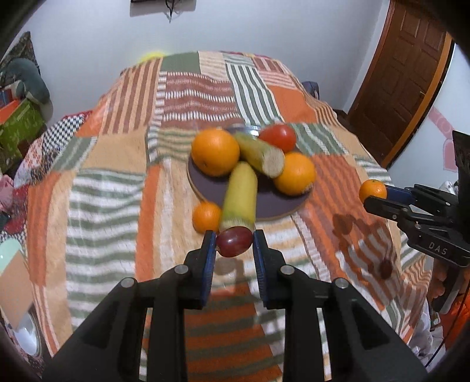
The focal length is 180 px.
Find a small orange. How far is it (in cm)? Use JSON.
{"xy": [372, 187], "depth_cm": 15.0}
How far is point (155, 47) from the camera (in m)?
0.806
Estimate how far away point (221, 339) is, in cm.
12.3
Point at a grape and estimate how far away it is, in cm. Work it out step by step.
Location: (232, 241)
Endpoints: (228, 228), (240, 254)
Apparent size = √((240 - 228)² + (254 - 228)²) = 29 px
Physical size ≈ 1.9 cm
Depth = focal length · physical size / apparent size = 180 · 1.9 / 29 = 11.8 cm
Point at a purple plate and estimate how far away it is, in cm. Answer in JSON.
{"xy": [273, 204], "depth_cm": 23.6}
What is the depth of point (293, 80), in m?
0.525
